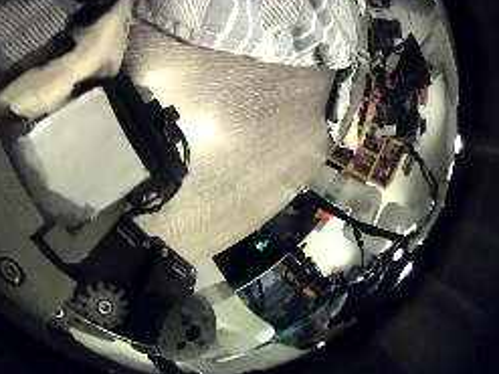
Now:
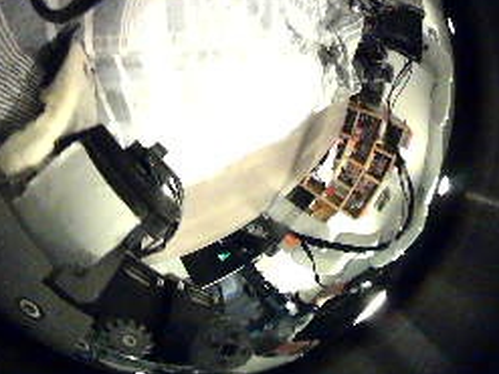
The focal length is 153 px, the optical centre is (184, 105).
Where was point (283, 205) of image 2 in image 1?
[325, 171]
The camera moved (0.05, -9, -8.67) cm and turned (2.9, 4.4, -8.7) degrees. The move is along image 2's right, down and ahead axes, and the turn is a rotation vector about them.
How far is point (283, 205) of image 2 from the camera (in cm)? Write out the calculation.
Same point in image 1: (325, 171)
Lens distortion: too large to triangulate
Depth by eye ~ 43.7 cm
